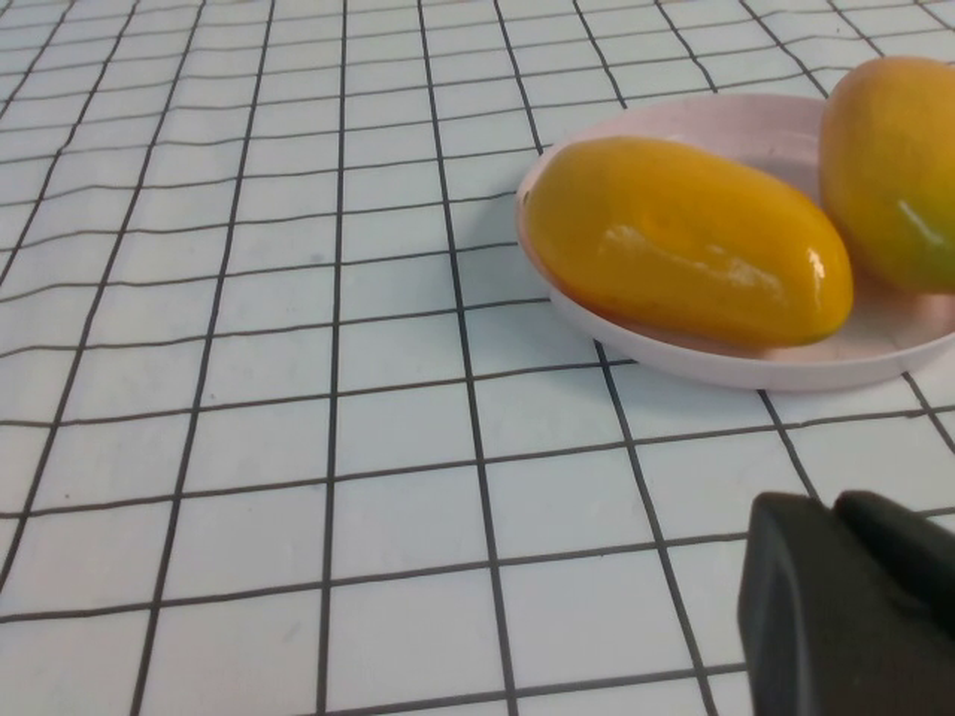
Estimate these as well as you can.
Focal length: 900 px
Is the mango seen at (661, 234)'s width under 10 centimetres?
yes
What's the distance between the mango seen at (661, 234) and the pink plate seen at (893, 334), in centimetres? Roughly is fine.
Just about 9 centimetres.
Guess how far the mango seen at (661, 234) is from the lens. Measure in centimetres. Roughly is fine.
Its depth is about 29 centimetres.
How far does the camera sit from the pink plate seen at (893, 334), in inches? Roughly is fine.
About 12 inches from the camera.
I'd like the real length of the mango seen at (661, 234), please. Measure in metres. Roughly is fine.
Around 0.11 metres, longest side.
